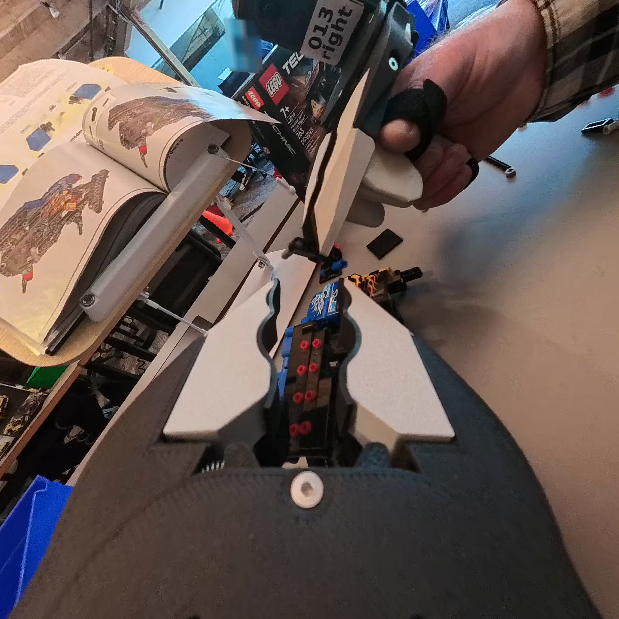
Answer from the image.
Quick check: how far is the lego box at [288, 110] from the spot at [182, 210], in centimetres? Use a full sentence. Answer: The distance separating the lego box at [288, 110] and the spot at [182, 210] is roughly 18.5 centimetres.
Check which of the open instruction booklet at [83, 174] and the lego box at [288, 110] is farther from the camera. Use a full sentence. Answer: When the open instruction booklet at [83, 174] and the lego box at [288, 110] are compared by camera distance, the farther is the lego box.
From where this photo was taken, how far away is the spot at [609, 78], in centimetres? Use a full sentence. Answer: The estimated depth of the spot at [609, 78] from the camera is 16.9 centimetres.
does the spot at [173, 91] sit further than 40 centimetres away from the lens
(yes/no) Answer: no
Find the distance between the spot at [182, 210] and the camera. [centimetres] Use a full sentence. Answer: From where the picture was taken, the spot at [182, 210] is about 26.4 centimetres away.
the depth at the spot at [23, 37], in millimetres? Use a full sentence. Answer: The range from the camera to the spot at [23, 37] is 3803 millimetres.
